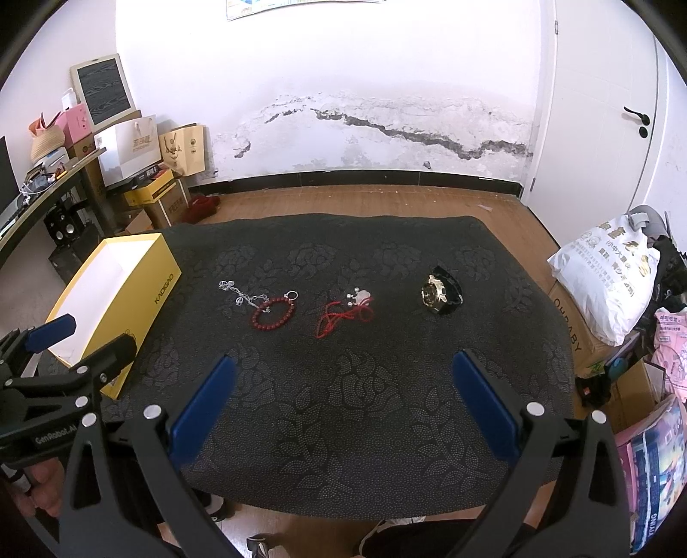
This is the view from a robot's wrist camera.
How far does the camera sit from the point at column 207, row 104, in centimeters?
About 122.6cm.
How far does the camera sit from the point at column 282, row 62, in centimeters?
It's about 109.0cm away.
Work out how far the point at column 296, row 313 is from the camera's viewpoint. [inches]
15.9in or so.
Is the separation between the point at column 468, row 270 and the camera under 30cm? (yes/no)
No.
